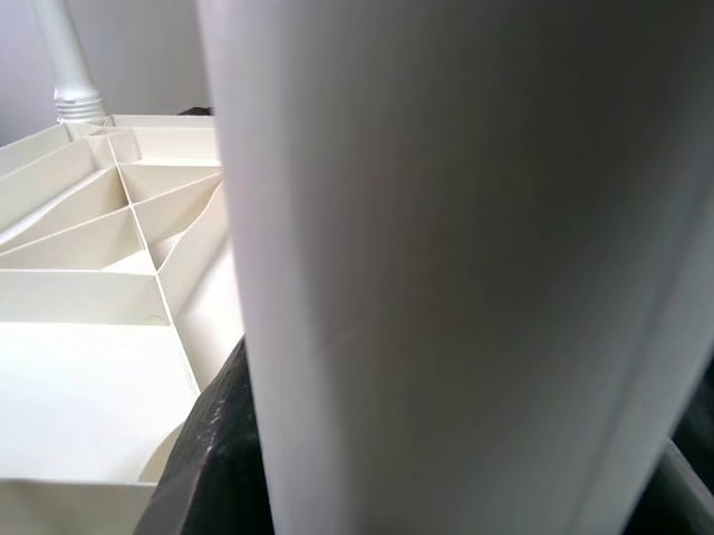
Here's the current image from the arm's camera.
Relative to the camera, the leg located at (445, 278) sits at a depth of 0.05 m.
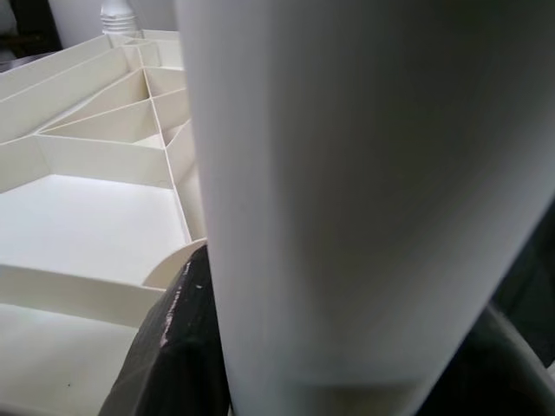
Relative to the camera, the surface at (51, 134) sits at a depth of 0.26 m.
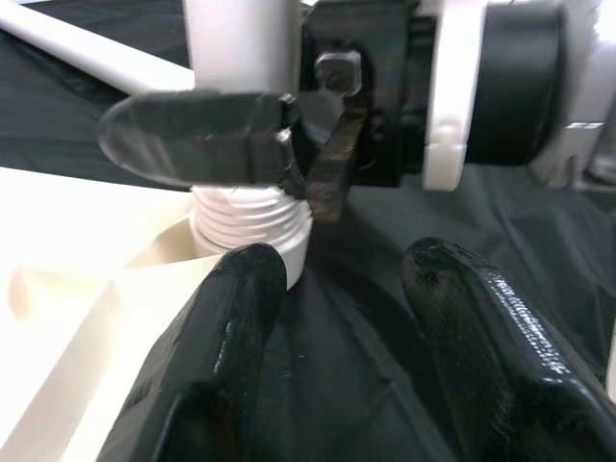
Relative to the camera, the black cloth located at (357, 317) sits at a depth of 0.17 m.
